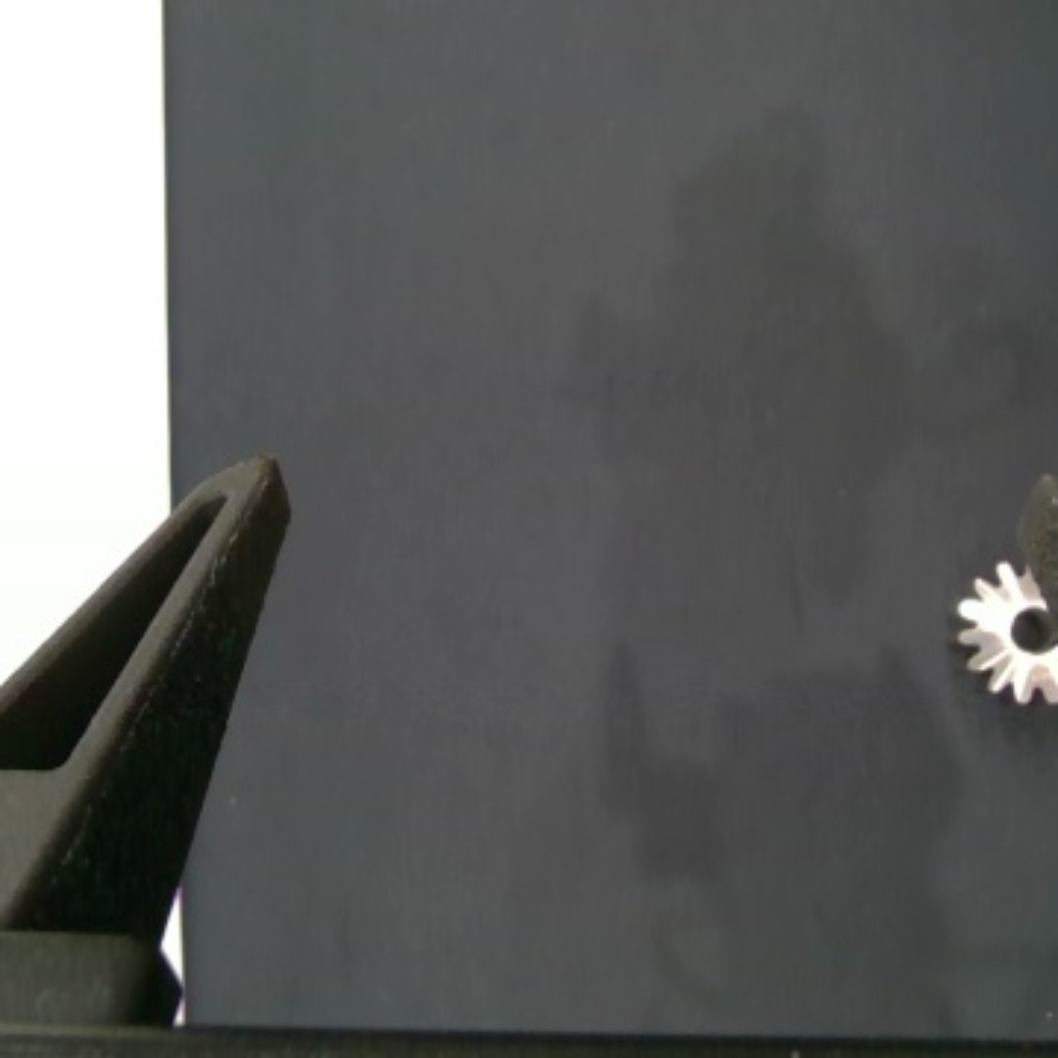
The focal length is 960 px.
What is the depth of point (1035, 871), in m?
0.34
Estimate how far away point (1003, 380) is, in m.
0.37
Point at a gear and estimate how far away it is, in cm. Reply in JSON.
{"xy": [1030, 671], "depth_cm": 32.9}
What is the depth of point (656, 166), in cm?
41.1
